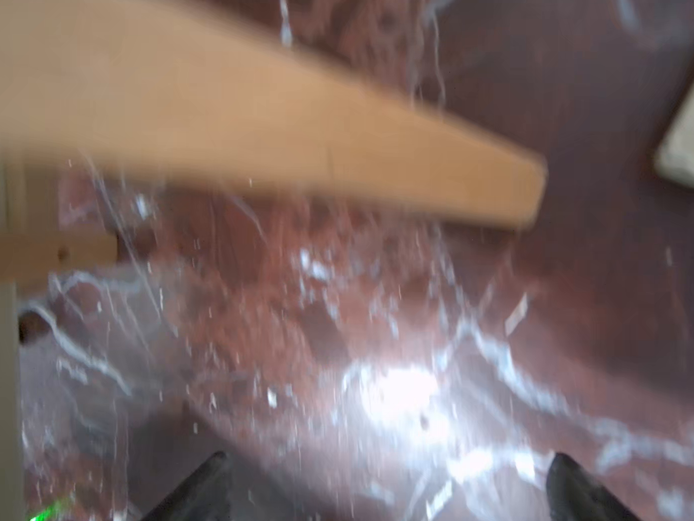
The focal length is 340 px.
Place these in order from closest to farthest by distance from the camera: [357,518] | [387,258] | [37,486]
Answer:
[387,258] < [357,518] < [37,486]

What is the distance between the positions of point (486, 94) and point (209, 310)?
16.5 centimetres

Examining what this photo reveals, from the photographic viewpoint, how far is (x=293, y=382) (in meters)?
0.171

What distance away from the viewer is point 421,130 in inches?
2.78

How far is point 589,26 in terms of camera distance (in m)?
0.099

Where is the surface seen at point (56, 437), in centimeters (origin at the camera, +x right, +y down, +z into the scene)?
(-22.4, 13.0, 28.9)

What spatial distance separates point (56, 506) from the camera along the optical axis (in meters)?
0.305

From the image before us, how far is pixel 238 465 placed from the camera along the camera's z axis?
198mm

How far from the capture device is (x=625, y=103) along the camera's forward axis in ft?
0.316

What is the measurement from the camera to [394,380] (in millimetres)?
145

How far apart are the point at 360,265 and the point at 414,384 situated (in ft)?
0.174

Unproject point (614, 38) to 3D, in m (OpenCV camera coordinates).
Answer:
(0.082, -0.063, 0.096)

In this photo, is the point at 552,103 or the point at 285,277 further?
the point at 285,277

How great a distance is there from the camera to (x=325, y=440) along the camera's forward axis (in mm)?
167

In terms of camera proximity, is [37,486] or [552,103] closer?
[552,103]

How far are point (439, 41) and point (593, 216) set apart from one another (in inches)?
3.09

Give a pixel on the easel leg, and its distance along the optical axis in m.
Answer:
(332, 144), 0.061 m

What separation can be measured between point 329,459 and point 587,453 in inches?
4.49
